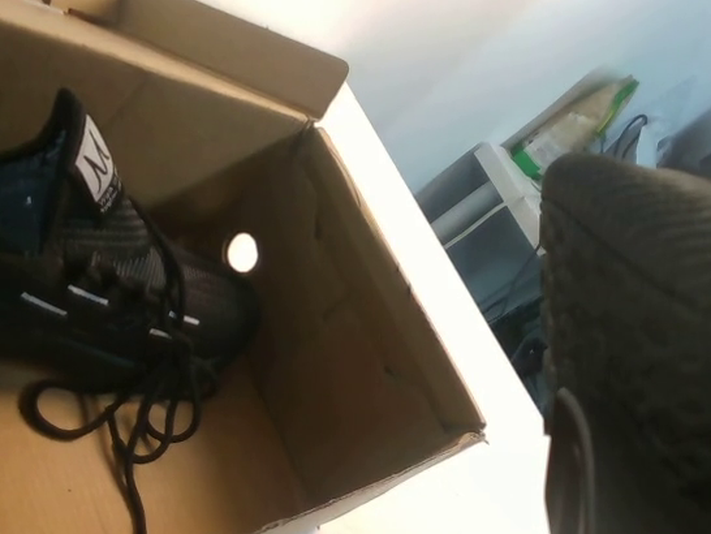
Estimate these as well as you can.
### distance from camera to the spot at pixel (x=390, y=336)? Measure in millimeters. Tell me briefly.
The estimated depth of the spot at pixel (x=390, y=336) from the camera is 438 millimeters.

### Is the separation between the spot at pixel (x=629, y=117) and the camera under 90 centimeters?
no

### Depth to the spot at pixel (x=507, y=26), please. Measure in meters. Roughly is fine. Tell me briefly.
Measured from the camera, the spot at pixel (x=507, y=26) is 1.05 meters away.

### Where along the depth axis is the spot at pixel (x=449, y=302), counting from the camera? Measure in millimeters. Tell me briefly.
The z-distance from the camera to the spot at pixel (x=449, y=302) is 778 millimeters.

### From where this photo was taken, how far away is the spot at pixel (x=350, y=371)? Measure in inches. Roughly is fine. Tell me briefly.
From where the picture was taken, the spot at pixel (x=350, y=371) is about 18 inches away.

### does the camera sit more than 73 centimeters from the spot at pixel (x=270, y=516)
no

